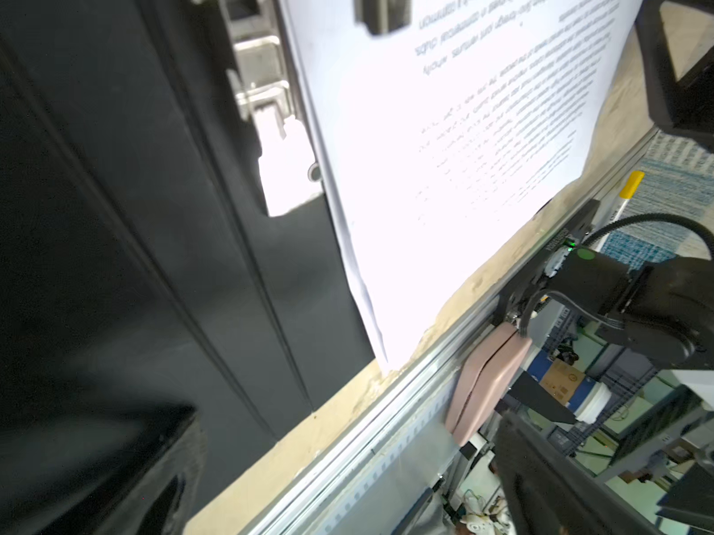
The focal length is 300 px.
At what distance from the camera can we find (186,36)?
5.2 centimetres

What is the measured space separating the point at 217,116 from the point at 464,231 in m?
0.133

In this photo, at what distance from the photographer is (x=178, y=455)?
8.2cm

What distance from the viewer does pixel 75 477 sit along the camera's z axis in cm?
8.1

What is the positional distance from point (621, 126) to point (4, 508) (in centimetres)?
42.6

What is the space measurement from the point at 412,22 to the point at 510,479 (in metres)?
0.123

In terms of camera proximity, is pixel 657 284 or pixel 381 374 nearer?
pixel 381 374

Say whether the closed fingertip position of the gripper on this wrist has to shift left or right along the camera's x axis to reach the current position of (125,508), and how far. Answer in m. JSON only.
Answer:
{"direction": "left", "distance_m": 0.048}

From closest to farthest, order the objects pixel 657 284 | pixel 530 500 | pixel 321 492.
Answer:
pixel 530 500 → pixel 321 492 → pixel 657 284

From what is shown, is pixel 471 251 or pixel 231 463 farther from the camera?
pixel 471 251

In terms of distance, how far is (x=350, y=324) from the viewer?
13.1 centimetres

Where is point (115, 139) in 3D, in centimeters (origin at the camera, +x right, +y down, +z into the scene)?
(-4.3, -2.1, 5.3)

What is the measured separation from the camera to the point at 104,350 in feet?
0.228

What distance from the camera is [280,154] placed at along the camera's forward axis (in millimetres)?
74

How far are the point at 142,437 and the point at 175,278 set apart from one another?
5.1 centimetres

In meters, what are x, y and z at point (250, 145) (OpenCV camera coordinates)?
(-0.025, -0.026, 0.068)

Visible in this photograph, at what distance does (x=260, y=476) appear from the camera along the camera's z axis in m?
0.145

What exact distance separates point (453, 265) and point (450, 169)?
6.3cm

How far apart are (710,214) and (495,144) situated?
0.556 m

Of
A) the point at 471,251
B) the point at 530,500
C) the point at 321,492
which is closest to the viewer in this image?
the point at 530,500

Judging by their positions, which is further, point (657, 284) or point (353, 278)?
point (657, 284)

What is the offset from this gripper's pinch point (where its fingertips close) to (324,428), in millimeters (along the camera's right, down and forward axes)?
(-17, 33, 69)

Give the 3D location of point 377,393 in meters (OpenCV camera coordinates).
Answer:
(0.013, 0.075, 0.193)

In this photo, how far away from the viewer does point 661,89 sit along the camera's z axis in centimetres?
17.7

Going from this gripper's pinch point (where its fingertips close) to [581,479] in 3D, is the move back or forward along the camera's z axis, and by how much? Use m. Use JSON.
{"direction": "back", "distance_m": 0.029}

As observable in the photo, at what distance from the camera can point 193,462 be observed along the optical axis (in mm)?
90

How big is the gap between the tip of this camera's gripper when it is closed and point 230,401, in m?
0.045
